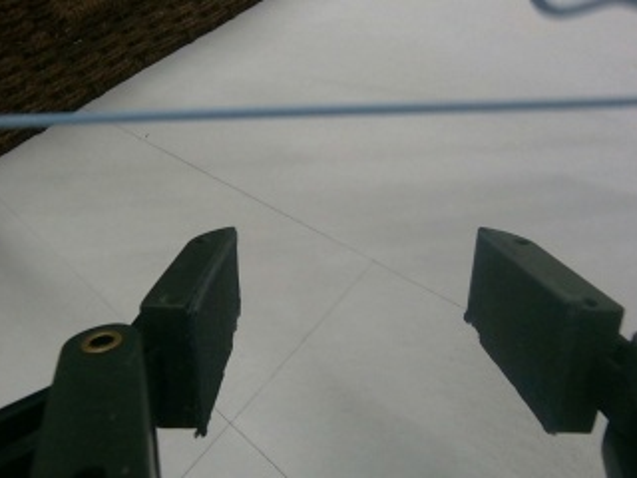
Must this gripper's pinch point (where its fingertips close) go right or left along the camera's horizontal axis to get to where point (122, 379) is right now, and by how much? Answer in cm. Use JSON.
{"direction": "left", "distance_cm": 3.5}

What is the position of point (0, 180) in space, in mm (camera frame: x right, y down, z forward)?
(-219, -41, 295)

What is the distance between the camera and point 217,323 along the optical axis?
8.4 centimetres

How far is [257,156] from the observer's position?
0.267 meters

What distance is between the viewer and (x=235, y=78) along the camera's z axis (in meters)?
0.335

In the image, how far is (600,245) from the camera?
186 millimetres

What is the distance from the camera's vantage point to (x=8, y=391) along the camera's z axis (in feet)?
0.611

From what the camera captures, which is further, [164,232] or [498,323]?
[164,232]

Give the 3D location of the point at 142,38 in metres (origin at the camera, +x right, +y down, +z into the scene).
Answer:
(-0.148, -0.168, 0.360)

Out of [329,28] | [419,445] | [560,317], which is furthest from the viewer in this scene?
[329,28]

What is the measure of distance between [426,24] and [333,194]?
199 millimetres

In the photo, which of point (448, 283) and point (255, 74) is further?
point (255, 74)

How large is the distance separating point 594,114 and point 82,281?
293 mm

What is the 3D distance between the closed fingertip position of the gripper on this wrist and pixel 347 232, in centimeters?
10.3

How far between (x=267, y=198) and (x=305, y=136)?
0.186 ft

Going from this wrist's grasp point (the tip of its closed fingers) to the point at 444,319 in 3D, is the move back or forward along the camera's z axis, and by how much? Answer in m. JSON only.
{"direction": "forward", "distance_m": 0.064}

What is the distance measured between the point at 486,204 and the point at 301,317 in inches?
4.19

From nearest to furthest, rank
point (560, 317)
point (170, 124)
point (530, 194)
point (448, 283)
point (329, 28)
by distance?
point (560, 317) → point (448, 283) → point (530, 194) → point (170, 124) → point (329, 28)

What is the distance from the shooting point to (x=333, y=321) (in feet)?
0.602

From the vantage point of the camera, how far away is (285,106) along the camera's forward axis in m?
0.296

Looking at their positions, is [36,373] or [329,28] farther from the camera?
[329,28]

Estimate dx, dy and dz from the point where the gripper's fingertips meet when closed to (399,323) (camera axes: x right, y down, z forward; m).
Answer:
(0.025, 0.028, 0.066)

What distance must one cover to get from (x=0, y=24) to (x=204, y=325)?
325mm

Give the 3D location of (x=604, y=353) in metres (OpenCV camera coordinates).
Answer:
(0.046, 0.018, 0.069)

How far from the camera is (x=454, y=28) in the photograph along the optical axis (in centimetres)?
33.2

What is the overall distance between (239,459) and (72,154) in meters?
0.249

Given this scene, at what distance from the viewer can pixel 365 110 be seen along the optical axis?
0.919 ft
